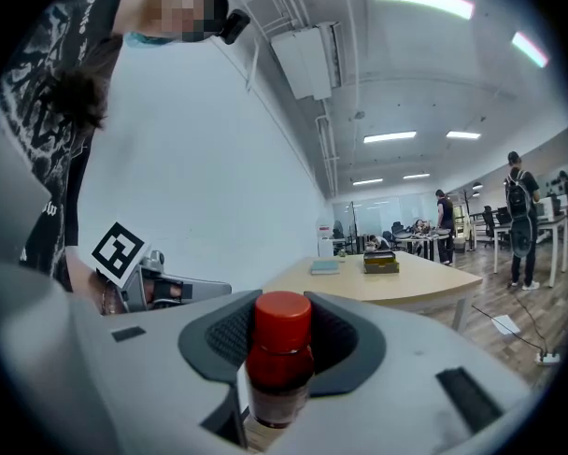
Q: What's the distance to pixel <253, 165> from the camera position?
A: Approx. 0.839m.
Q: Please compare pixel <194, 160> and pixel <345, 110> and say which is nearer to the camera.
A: Pixel <194, 160>.
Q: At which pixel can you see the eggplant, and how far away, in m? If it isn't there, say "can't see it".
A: can't see it
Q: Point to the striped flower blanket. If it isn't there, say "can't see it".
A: can't see it
